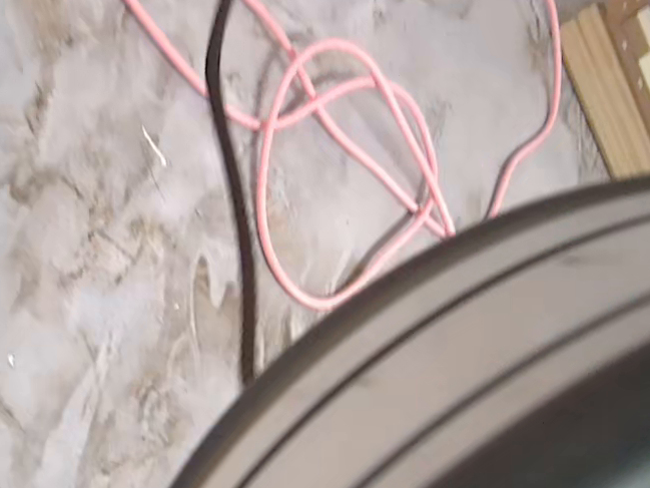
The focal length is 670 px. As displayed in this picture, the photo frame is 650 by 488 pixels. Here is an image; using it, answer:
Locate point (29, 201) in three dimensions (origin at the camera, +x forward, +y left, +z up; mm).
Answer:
(241, 109, 17)

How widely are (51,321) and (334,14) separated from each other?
0.770 feet

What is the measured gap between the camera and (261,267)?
12.42 inches

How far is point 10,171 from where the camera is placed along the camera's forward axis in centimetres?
23.9

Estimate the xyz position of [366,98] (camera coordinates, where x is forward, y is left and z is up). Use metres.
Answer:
(0.401, -0.015, 0.068)

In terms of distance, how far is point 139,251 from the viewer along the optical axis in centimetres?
27.0

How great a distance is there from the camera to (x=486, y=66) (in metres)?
0.493

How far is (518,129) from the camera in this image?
50.1cm

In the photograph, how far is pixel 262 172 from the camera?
0.327 metres

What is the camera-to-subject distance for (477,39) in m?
0.495

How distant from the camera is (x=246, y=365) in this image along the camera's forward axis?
0.293 m

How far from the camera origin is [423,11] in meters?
0.460

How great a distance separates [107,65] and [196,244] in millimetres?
78

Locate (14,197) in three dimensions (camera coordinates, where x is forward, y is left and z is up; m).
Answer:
(0.237, 0.114, 0.018)
